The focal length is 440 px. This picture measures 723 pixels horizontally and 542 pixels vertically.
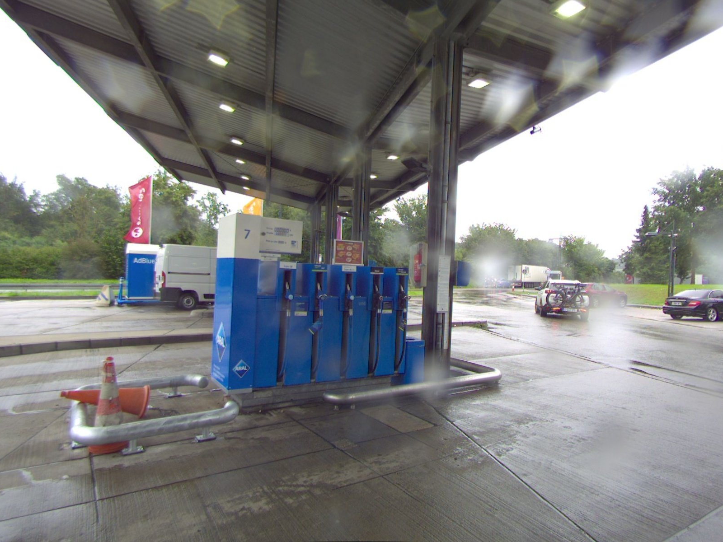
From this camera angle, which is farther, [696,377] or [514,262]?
[514,262]

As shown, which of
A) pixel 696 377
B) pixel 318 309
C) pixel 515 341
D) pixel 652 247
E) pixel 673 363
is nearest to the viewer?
pixel 318 309

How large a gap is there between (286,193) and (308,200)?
1228mm

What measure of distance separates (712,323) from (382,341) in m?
17.6

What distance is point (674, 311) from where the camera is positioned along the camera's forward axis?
2141 centimetres

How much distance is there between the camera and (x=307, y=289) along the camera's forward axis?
16.5 feet

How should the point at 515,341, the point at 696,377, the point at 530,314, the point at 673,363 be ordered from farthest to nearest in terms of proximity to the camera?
the point at 530,314, the point at 515,341, the point at 673,363, the point at 696,377

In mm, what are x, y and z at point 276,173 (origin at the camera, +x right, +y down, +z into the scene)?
(-3728, -4118, 19575)

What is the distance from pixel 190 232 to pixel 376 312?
40568 mm

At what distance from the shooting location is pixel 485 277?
230 feet

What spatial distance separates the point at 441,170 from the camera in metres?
6.41

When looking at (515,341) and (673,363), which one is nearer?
(673,363)

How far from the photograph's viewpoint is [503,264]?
3047 inches

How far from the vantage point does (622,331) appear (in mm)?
12610

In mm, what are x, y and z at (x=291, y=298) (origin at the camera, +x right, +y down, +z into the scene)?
(-784, 294, 4938)

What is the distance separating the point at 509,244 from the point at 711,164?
119 ft

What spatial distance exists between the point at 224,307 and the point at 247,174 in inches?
663

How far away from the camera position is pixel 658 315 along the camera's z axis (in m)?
20.5

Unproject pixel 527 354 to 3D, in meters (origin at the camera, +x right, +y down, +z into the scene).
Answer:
(3.06, 1.49, 8.21)

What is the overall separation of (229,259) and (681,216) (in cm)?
5583

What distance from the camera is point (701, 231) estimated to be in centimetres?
4422

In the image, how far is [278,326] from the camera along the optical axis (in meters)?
4.97

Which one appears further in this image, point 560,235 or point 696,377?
point 560,235
